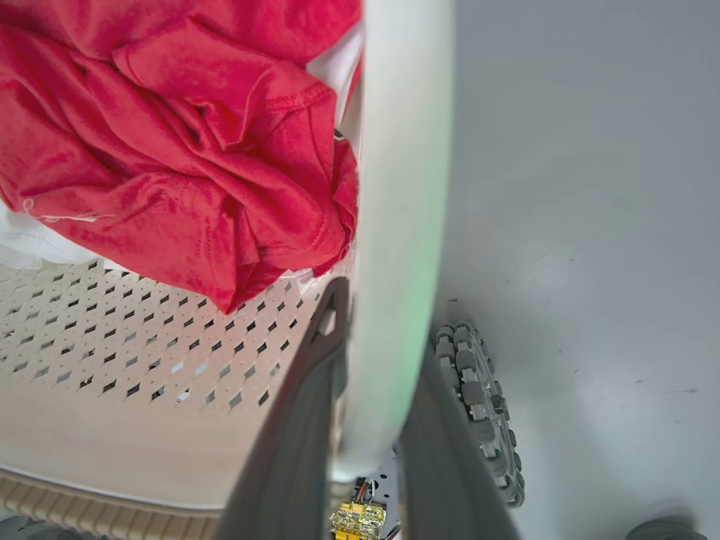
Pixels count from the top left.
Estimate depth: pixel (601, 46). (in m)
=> Roughly 0.347 m.
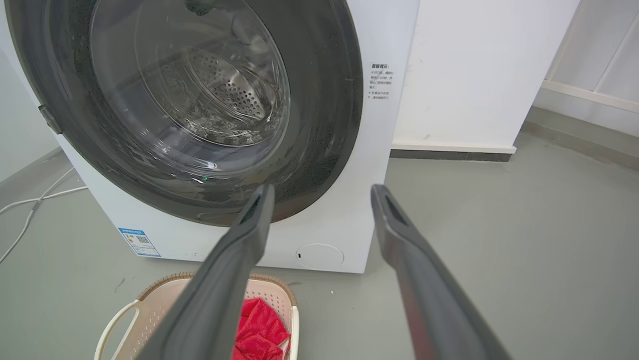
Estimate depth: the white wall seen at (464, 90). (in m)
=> Roughly 0.888 m.
